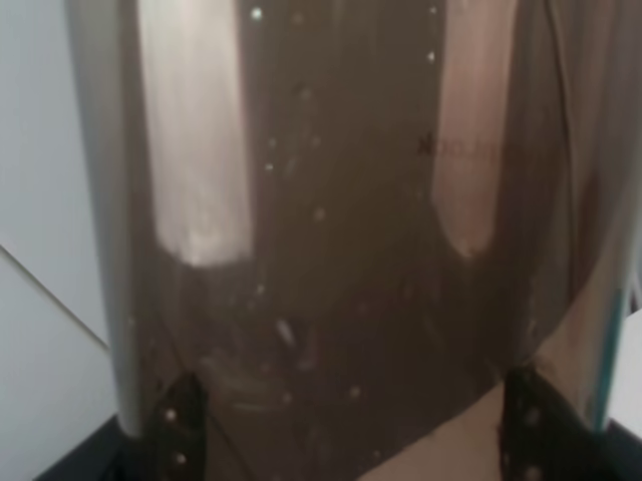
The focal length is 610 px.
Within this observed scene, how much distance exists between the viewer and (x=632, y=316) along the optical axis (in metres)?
0.371

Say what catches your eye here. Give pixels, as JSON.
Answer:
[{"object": "bottle", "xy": [341, 252]}]

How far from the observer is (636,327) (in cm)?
36.9

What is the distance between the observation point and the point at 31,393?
420mm
